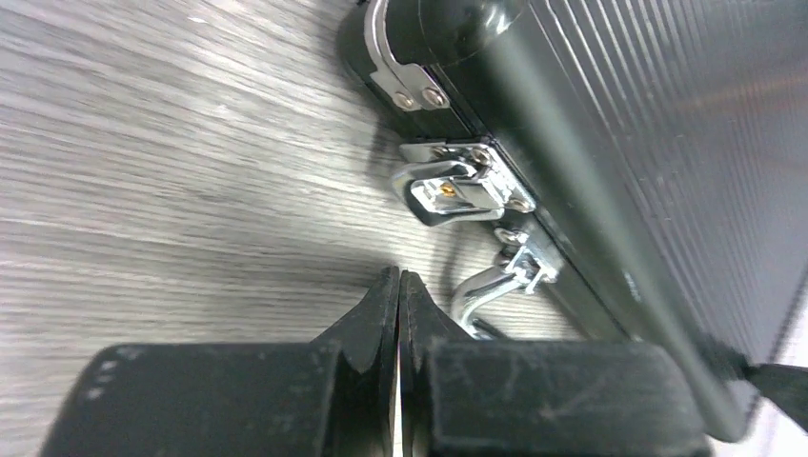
- What's the distance to the silver latch at (461, 186) from the camera position?
- roughly 0.119 metres
- Along whichever side is longest, how long is the silver latch at (461, 186)?
- roughly 0.039 metres
